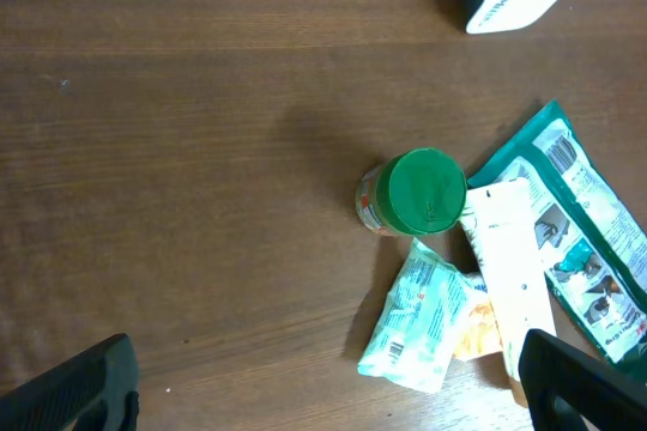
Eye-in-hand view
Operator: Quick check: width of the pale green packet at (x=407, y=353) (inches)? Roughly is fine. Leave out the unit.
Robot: 3
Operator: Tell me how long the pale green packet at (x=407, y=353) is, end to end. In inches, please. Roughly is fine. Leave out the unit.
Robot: 5
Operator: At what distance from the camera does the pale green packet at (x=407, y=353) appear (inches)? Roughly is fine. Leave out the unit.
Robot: 13
